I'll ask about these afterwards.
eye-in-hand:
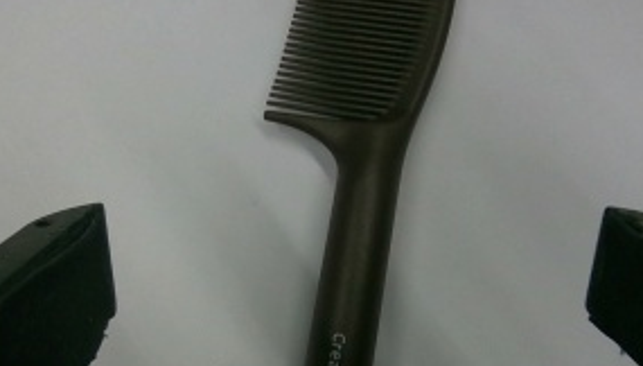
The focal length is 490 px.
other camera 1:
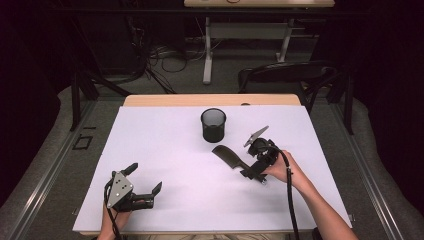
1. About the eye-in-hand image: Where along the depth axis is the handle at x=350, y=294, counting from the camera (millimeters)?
Around 135 mm.
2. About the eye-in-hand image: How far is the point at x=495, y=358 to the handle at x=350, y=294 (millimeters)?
Around 52 mm.
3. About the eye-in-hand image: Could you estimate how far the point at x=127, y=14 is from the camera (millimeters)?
Around 168 mm.
